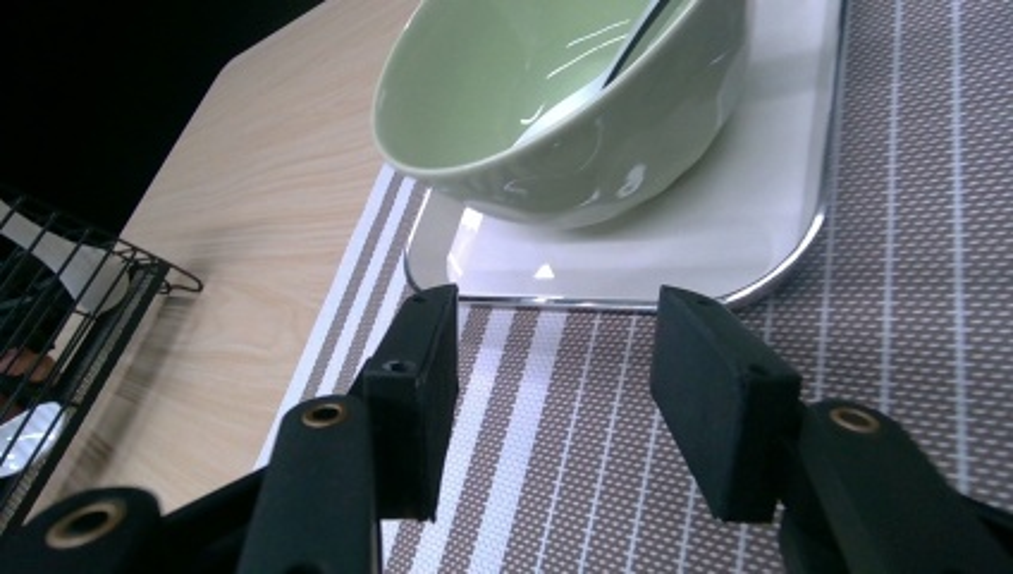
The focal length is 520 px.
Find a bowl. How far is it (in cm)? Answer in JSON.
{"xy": [490, 60], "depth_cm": 19.9}
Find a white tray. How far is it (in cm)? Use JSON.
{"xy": [720, 235], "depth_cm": 15.4}
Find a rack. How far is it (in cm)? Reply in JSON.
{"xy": [82, 281], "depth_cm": 35.6}
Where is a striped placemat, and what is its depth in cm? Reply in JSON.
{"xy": [572, 496], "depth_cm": 14.8}
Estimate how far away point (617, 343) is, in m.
0.162
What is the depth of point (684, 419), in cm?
8.7
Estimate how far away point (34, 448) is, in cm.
31.2
